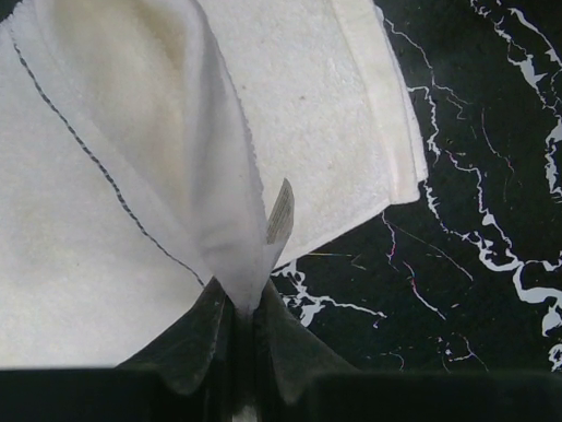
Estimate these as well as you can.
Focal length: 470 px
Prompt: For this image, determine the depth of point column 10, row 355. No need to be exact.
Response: approximately 24 centimeters

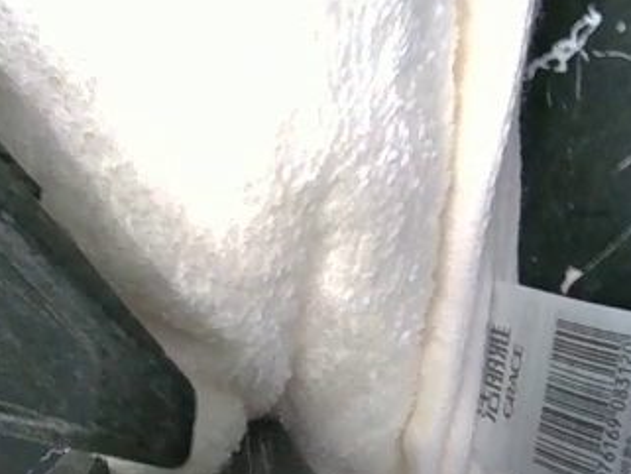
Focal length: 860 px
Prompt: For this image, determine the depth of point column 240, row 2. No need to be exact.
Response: approximately 10 centimeters

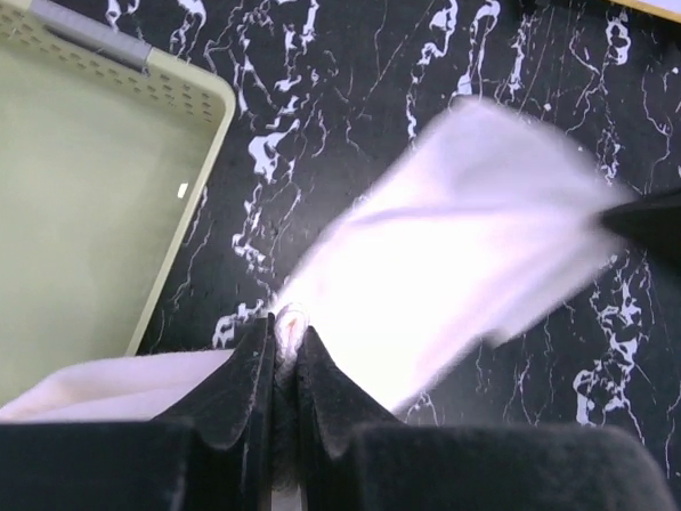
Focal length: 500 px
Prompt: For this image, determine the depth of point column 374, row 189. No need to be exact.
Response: approximately 42 centimeters

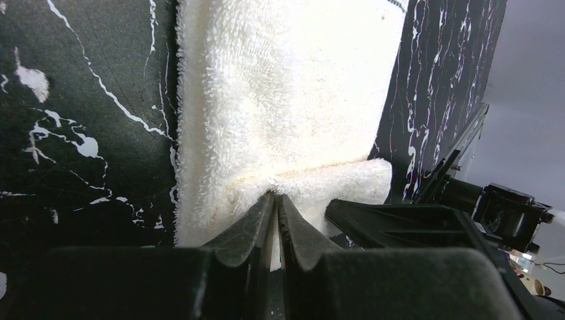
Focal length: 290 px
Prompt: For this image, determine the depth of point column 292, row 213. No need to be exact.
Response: approximately 11 centimeters

